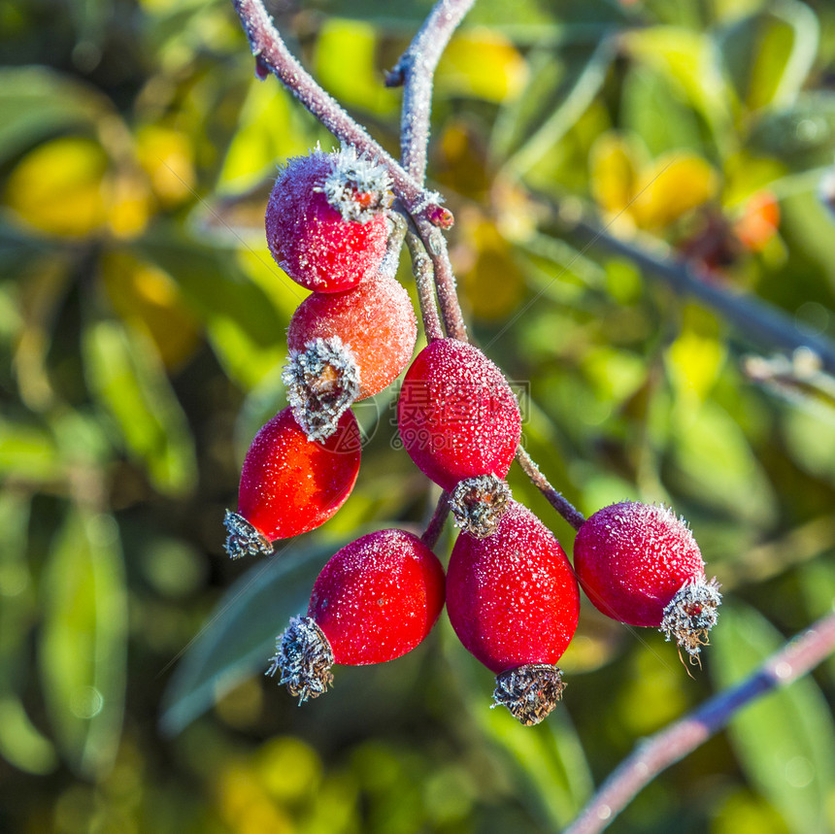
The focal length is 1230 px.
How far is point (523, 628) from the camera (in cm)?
9.7
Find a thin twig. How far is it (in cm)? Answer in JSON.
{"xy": [443, 280], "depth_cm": 9.6}
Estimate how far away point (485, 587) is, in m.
0.10
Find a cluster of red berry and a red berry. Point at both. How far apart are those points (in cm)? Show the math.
Cluster of red berry: pixel (451, 451), depth ≈ 9.4 cm
Red berry: pixel (515, 608), depth ≈ 9.7 cm
Gap across the image ≈ 1.3 cm
Depth gap = 9.7 − 9.4 = 0.3 cm
Total distance = √(gap across the image² + depth gap²) = √(1.3² + 0.3²) = 1.3 cm
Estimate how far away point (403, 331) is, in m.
0.10
